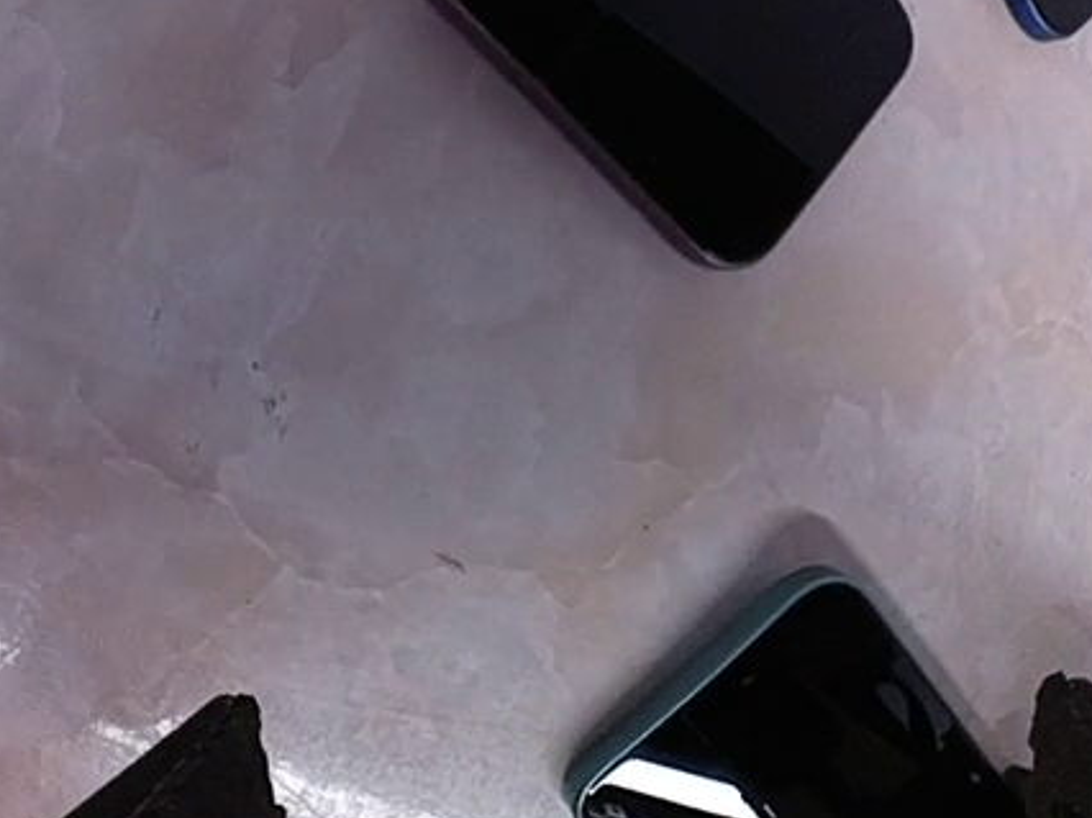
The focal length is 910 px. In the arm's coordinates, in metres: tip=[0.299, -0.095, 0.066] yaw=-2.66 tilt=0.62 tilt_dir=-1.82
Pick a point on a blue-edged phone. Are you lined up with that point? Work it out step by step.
Blue-edged phone: at (793, 773)
Where the gripper would land if lowered vertically: (495, 598)
Gap right in the picture ≈ 0.057 m
Gap up in the picture ≈ -0.047 m
Picture right, in the arm's axes = (cos(yaw), sin(yaw)) = (cos(-2.66), sin(-2.66)) = (-0.886, -0.463)
Picture up, in the arm's axes = (-sin(yaw), cos(yaw)) = (0.463, -0.886)
Move = gap right * picture right + gap up * picture up = 0.057 * (-0.886, -0.463) + (-0.047) * (0.463, -0.886) = (-0.072, 0.015) m
Goal = tip + move = (0.299, -0.095) + (-0.072, 0.015) = (0.227, -0.080) m
Length of the move = sqrt((-0.072)^2 + 0.015^2) = 0.074 m
Lined up (within 0.02 m)? 0.074 >= 0.02, so no
